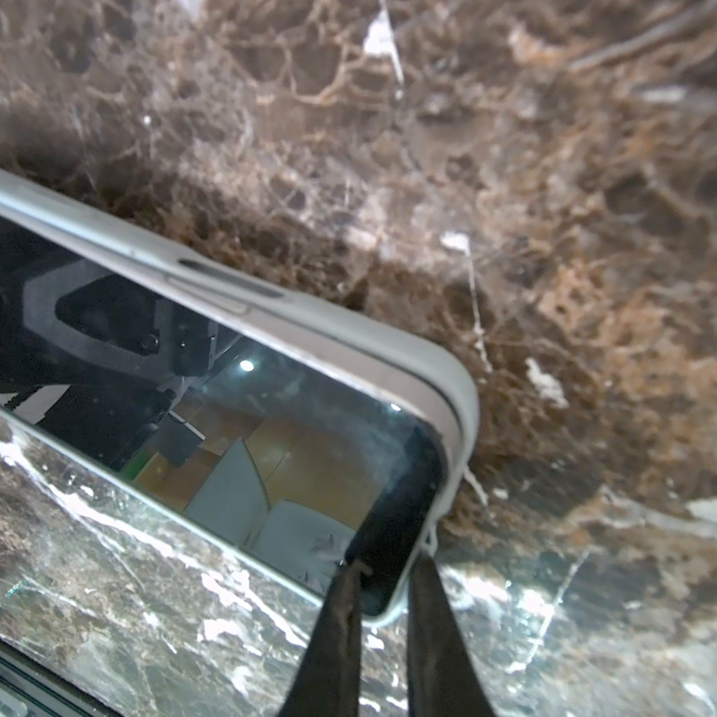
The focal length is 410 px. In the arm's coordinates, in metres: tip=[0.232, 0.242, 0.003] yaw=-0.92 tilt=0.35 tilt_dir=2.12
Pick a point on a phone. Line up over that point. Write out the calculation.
Phone: at (134, 350)
Going straight down, the gripper lands at: (381, 581)
Gap right in the image ≈ -0.062 m
Gap up in the image ≈ 0.044 m
Image right, in the arm's axes = (cos(yaw), sin(yaw)) = (cos(-0.92), sin(-0.92)) = (0.606, -0.796)
Image up, in the arm's axes = (-sin(yaw), cos(yaw)) = (0.796, 0.606)
Move = gap right × image right + gap up × image up = -0.062 × (0.606, -0.796) + 0.044 × (0.796, 0.606) = (-0.003, 0.076) m
Target = tip + move = (0.232, 0.242) + (-0.003, 0.076) = (0.229, 0.318) m
Distance to move = √((-0.003)² + 0.076²) = 0.076 m
Lined up to begin with (within 0.02 m)? 0.076 ≥ 0.02, so no
